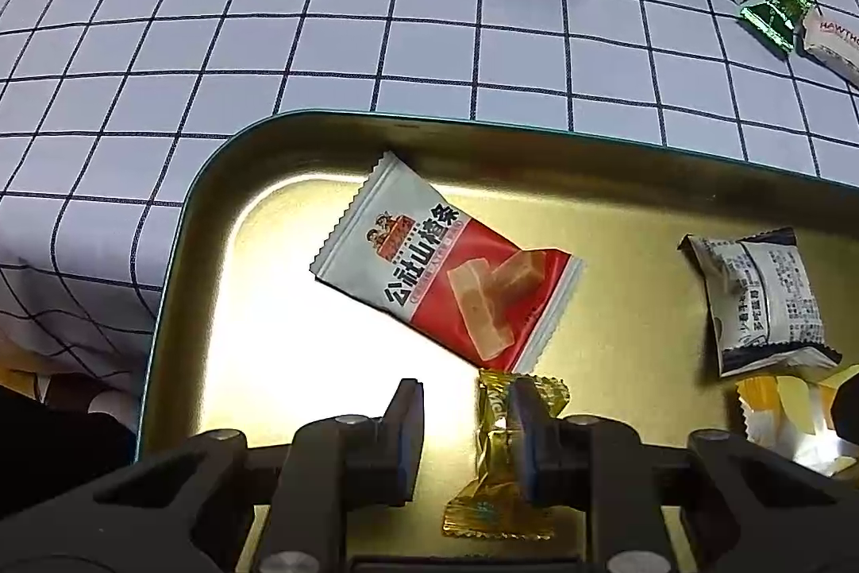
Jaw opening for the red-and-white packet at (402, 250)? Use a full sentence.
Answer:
A gripper closing on the red-and-white packet at (402, 250) needs an opening of about 0.040 m.
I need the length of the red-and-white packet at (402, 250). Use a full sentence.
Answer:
Taking its longest dimension, the red-and-white packet at (402, 250) measures about 0.079 m.
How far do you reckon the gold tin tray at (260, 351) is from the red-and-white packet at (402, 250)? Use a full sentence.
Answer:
The distance of the gold tin tray at (260, 351) from the red-and-white packet at (402, 250) is about 0.057 m.
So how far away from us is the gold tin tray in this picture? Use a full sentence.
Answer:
The camera sees the gold tin tray at a depth of 0.182 m.
